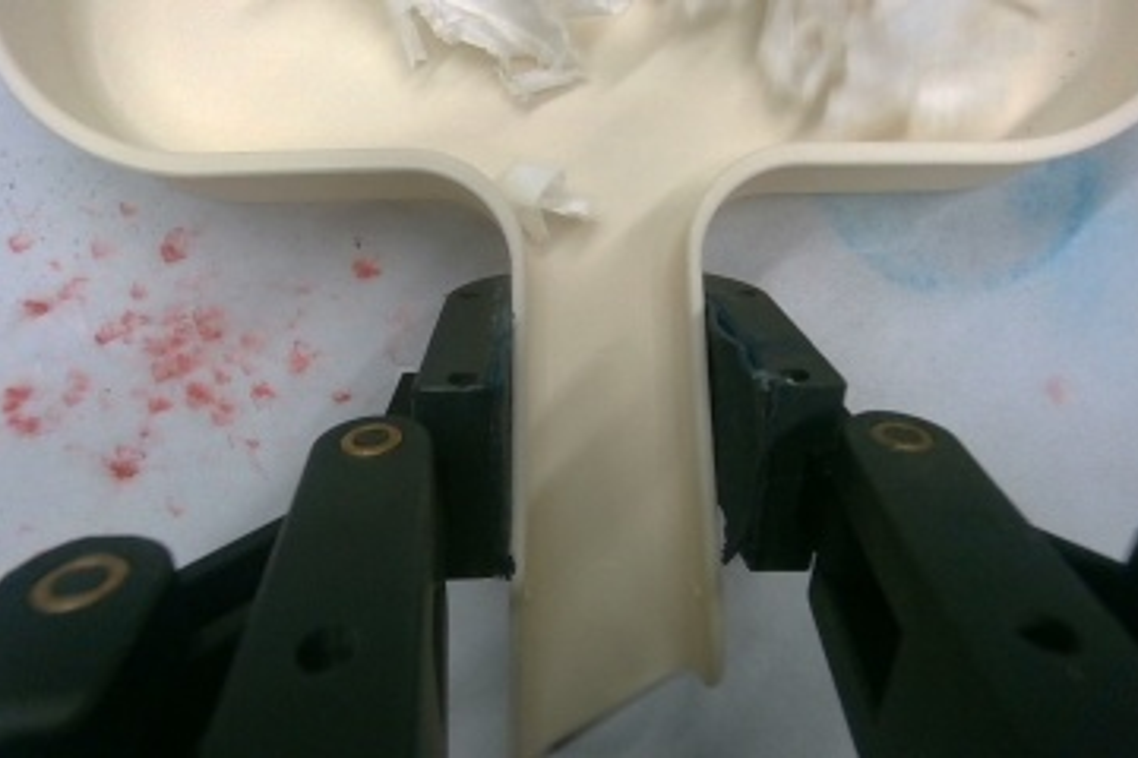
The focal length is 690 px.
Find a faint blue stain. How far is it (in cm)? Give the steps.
Position in the image: (943, 241)
Edge pixels: (853, 250), (1091, 214)
Apparent size = √((1091 - 853)² + (250 - 214)²) = 241 px
Physical size ≈ 3.9 cm
Distance from the camera = focal length × physical size / apparent size = 690 × 3.9 / 241 = 11.2 cm
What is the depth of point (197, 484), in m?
0.111
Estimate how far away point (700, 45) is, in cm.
10.5
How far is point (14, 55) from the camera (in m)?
0.089
